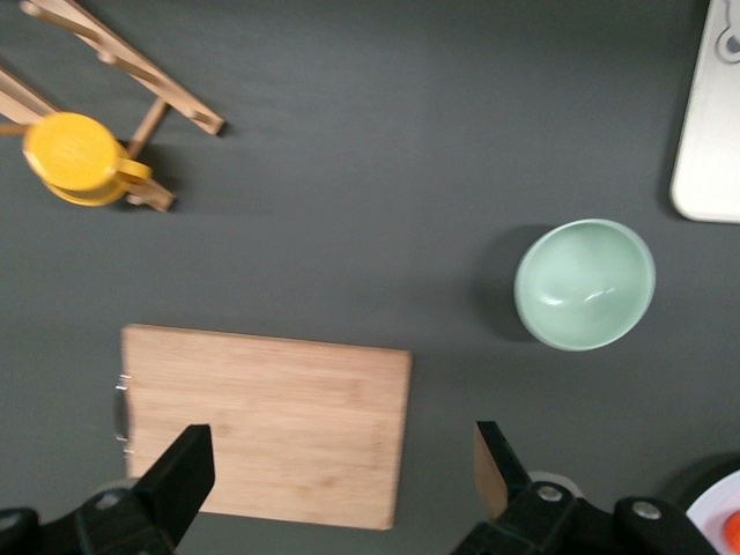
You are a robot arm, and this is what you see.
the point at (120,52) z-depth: 41.9 cm
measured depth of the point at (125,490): 11.0 cm
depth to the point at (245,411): 53.6 cm
